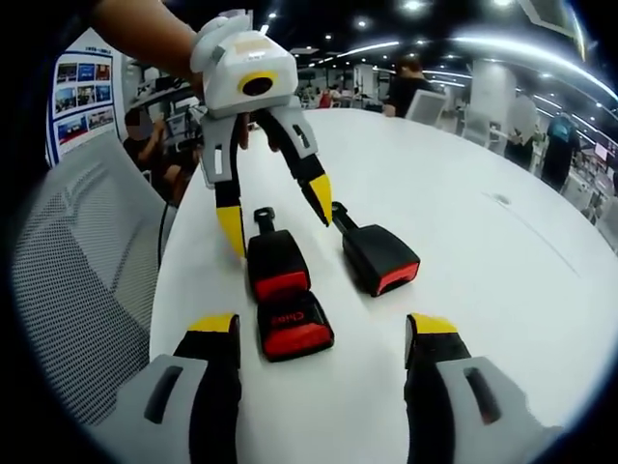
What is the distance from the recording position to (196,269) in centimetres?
19.9

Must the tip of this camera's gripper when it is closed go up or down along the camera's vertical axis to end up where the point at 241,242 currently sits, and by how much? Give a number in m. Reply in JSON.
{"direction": "up", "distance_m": 0.050}

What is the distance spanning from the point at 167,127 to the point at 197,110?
1.347 m

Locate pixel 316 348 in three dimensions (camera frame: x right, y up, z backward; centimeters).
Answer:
(0.1, -8.3, -12.5)

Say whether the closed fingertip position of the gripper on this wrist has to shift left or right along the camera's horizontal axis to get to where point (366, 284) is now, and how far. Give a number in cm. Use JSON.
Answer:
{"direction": "right", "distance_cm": 4.1}

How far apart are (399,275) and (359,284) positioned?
3.9 centimetres

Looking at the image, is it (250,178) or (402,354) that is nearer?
(402,354)

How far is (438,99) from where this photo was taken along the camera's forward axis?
1032mm

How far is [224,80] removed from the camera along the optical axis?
0.101 meters

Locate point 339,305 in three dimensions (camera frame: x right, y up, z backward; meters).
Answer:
(0.021, -0.065, -0.165)

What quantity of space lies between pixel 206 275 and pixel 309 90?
5.693 metres

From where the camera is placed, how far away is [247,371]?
117 mm

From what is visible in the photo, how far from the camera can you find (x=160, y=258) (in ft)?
0.689

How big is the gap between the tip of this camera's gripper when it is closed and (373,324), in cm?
5.1

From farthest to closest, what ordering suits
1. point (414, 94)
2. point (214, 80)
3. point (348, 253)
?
point (414, 94) > point (348, 253) > point (214, 80)

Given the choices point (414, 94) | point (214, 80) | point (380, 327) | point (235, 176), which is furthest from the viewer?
point (414, 94)

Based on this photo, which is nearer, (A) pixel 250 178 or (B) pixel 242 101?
(B) pixel 242 101

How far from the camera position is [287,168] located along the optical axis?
0.424 metres

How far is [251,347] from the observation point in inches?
5.26

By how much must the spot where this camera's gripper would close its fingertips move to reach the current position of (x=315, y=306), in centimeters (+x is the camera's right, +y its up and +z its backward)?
(-0.4, 0.7, -1.1)

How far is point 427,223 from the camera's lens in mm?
252

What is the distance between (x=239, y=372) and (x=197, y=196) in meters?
0.333

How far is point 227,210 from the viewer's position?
0.166 m

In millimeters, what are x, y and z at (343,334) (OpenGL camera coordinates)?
(22, -82, -143)

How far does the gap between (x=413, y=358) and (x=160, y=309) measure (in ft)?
0.716

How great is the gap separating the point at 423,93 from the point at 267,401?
1.527 meters

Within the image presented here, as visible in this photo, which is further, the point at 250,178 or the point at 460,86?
the point at 460,86
